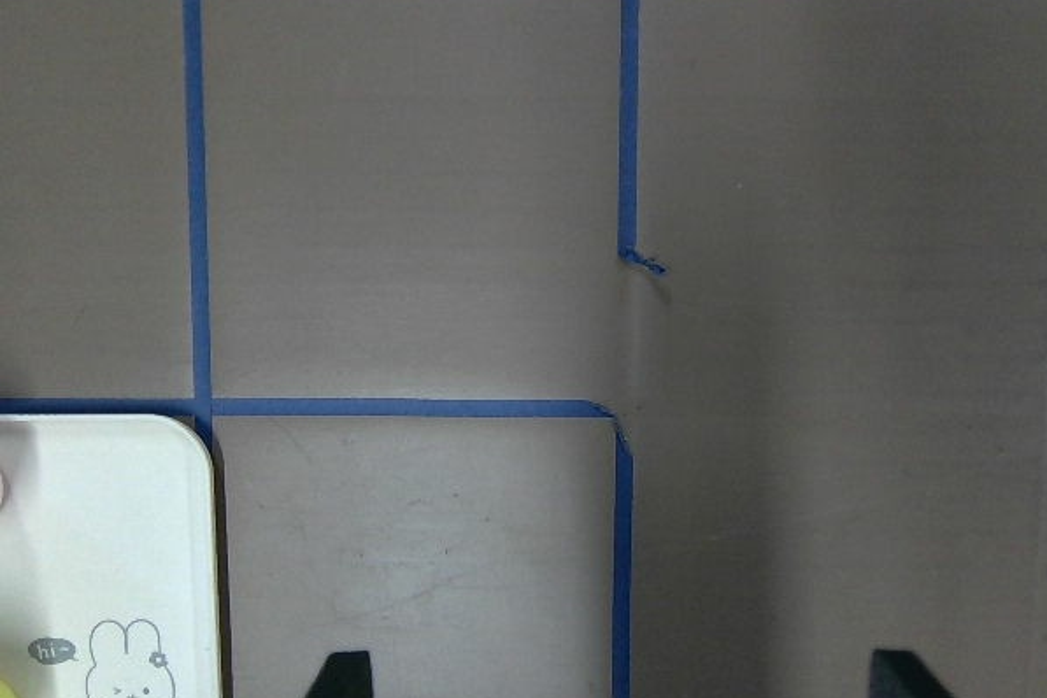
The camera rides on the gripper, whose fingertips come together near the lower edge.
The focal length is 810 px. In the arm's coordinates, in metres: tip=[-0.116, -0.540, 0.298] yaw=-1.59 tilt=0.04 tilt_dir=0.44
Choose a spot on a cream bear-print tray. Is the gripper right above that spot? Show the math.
Cream bear-print tray: pixel (107, 507)
Spot straight below the gripper: (597, 438)
Gap right in the image ≈ -0.282 m
Gap up in the image ≈ -0.036 m
Image right, in the arm's axes = (cos(yaw), sin(yaw)) = (cos(-1.59), sin(-1.59)) = (-0.019, -1.000)
Image up, in the arm's axes = (-sin(yaw), cos(yaw)) = (1.000, -0.019)
Move = gap right * image right + gap up * image up = -0.282 * (-0.019, -1.000) + (-0.036) * (1.000, -0.019) = (-0.031, 0.283) m
New position = tip + move = (-0.116, -0.540) + (-0.031, 0.283) = (-0.147, -0.257) m
Length of the move = sqrt((-0.031)^2 + 0.283^2) = 0.285 m
Lined up (within 0.02 m)? 0.285 >= 0.02, so no
